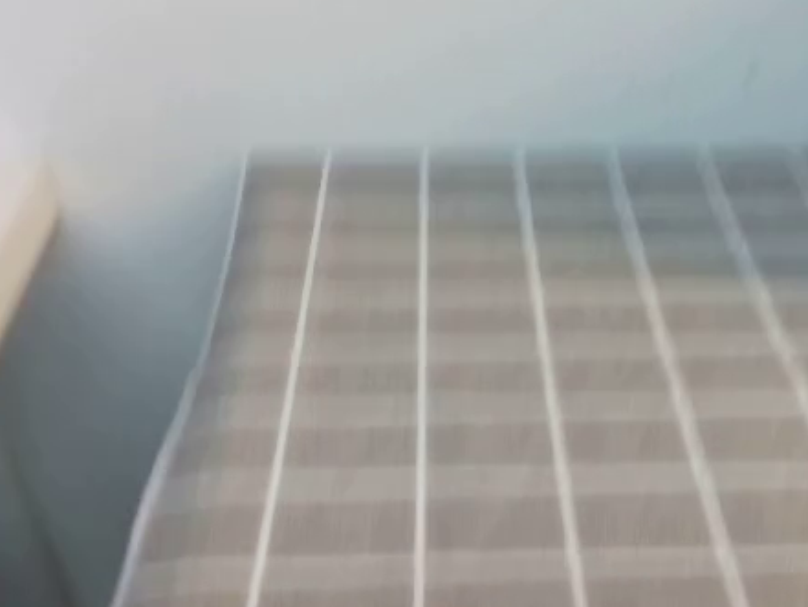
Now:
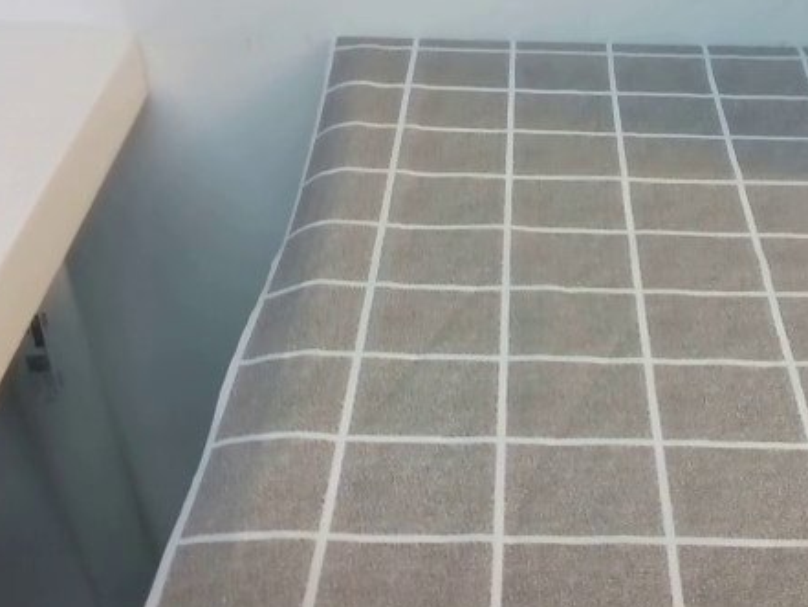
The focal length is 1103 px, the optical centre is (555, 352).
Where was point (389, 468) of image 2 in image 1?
[305, 600]
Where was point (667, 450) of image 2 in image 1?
[585, 564]
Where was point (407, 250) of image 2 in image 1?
[323, 370]
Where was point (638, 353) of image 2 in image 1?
[554, 467]
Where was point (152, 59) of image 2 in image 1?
[65, 183]
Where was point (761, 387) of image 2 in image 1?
[674, 497]
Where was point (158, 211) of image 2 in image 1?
[73, 331]
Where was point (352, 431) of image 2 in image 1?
[267, 563]
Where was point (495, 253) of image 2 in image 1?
[411, 371]
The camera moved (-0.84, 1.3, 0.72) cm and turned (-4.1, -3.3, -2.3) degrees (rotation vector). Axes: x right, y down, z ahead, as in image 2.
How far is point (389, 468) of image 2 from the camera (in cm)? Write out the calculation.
Match in image 1: (305, 600)
Lens distortion: small
Without the rotation = (305, 600) rotated by (4.1, 3.3, 2.3) degrees = (366, 507)
Shift in y = 507 − 468 = 39 px
Pixels from centre = 507 − 352 = 155 px
Depth = (focal length × move down − pixels from centre × move ahead) / shift = (1103 × 1.3 − 155 × 0.72) / 39 = (1433.9 − 111.6) / 39 = 1322.3 / 39 = 33.9 cm
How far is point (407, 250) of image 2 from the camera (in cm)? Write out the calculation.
Match in image 1: (323, 370)
Lens distortion: small
Without the rotation = (323, 370) rotated by (4.1, 3.3, 2.3) degrees = (389, 283)
Shift in y = 283 − 250 = 33 px
Pixels from centre = 283 − 352 = -69 px
Depth = (focal length × move down − pixels from centre × move ahead) / shift = (1103 × 1.3 − (-69) × 0.72) / 33 = (1433.9 − (-49.68)) / 33 = 1483.58 / 33 = 45.0 cm
